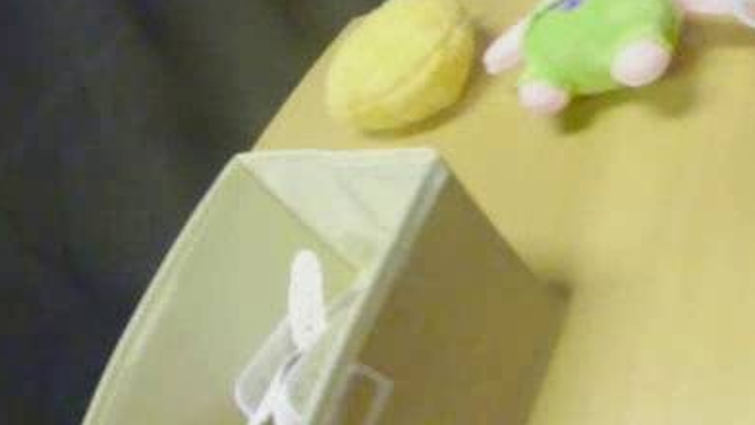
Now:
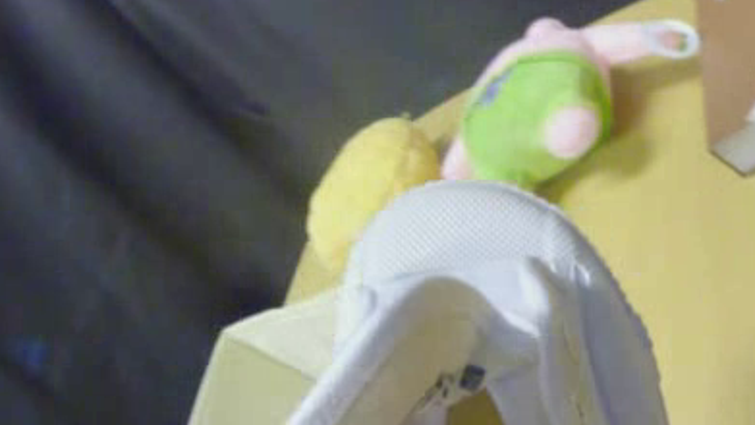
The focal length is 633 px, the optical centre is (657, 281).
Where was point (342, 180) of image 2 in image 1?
[374, 36]
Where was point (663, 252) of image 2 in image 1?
[686, 201]
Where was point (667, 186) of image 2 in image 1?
[706, 137]
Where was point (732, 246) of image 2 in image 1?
out of view
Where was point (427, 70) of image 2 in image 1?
out of view
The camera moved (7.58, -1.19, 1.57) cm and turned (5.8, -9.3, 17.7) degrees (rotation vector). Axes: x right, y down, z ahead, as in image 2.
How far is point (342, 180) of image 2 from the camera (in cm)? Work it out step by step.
Match in image 1: (374, 36)
Lens distortion: too large to triangulate
Depth ≈ 59.6 cm
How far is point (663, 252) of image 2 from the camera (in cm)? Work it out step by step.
Match in image 1: (686, 201)
Lens distortion: too large to triangulate
Depth ≈ 43.5 cm
